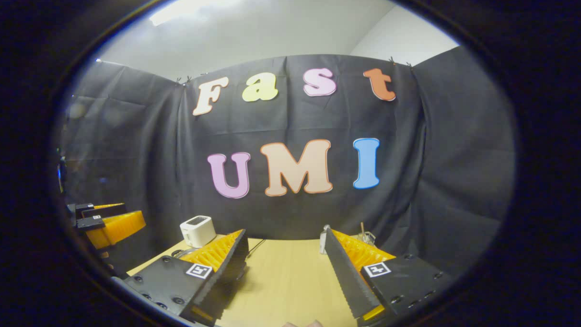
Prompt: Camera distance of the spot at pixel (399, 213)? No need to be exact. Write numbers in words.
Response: Seven hundred forty-two millimetres.

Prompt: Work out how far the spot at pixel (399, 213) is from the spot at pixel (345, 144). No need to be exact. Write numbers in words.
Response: Six hundred thirteen millimetres.

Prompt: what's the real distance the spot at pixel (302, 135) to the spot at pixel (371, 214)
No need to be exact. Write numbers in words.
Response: Six hundred forty-nine millimetres.

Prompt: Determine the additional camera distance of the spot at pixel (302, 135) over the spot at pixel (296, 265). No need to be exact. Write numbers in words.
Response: Two hundred forty-four millimetres.

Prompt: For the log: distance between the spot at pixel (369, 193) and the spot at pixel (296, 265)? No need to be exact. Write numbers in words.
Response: Five hundred seventy-nine millimetres.

